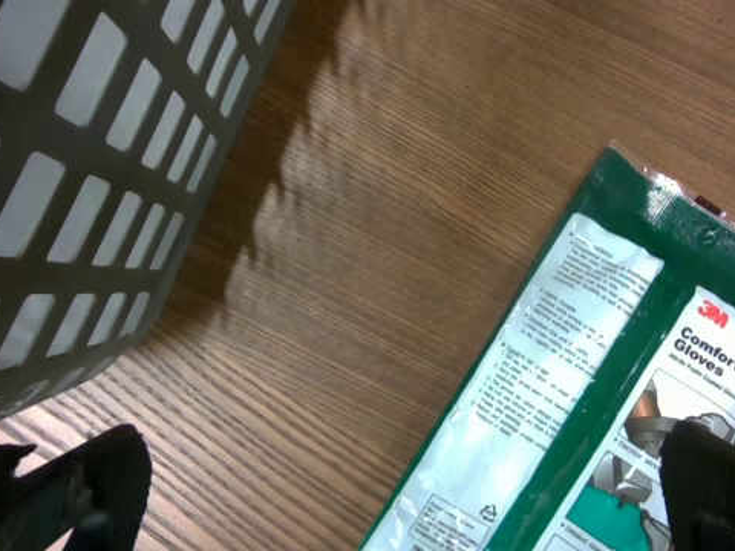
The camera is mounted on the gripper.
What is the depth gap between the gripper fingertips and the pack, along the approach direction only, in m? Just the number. 0.136
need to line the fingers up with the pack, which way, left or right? right
